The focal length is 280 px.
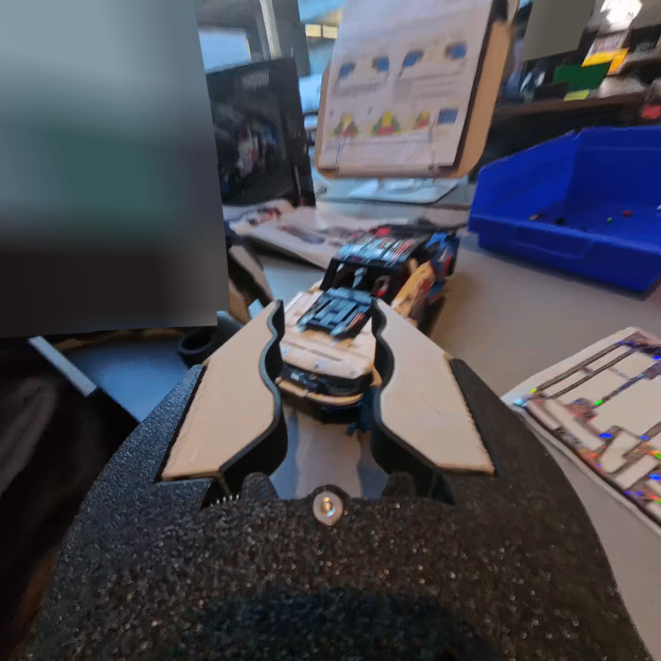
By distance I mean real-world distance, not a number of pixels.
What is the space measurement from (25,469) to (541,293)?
495 millimetres

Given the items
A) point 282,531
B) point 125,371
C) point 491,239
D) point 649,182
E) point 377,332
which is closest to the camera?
point 282,531

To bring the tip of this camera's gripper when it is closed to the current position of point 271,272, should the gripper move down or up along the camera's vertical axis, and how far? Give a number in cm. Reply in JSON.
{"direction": "up", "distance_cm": 7.6}

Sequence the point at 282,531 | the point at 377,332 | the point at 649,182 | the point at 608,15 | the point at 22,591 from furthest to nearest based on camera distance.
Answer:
the point at 608,15, the point at 649,182, the point at 22,591, the point at 377,332, the point at 282,531

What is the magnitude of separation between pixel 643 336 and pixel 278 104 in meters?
0.618

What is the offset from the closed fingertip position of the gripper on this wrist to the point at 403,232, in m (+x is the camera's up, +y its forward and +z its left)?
(0.113, 0.207, -0.095)

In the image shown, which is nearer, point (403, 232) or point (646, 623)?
point (646, 623)

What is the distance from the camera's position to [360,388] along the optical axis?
193 millimetres

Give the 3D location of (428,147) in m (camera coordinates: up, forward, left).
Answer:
(0.334, 0.506, -0.179)

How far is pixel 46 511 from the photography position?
0.685 feet

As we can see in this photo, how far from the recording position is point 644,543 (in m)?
0.143

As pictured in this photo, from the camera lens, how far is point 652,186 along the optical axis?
418 mm

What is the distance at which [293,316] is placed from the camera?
25.0 cm

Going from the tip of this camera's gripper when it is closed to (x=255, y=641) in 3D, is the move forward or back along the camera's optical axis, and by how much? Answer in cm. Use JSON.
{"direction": "back", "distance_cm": 11.5}

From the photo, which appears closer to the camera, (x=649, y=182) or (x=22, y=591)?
(x=22, y=591)

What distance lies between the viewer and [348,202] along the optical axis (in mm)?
650

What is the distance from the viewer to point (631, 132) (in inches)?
16.35

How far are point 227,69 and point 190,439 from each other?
70.9 cm

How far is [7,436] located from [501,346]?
16.37 inches

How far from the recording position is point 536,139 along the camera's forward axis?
4.596 ft

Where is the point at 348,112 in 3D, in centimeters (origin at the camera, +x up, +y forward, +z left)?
(44.6, 56.7, -3.6)

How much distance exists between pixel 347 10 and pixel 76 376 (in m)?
0.799

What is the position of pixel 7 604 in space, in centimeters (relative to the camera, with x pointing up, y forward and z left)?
(-17.2, 17.5, 20.3)

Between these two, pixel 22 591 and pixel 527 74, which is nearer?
pixel 22 591

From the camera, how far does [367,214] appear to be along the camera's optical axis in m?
0.567

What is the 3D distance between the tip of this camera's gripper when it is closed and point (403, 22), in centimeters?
66.5

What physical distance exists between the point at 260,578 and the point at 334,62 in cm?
78.3
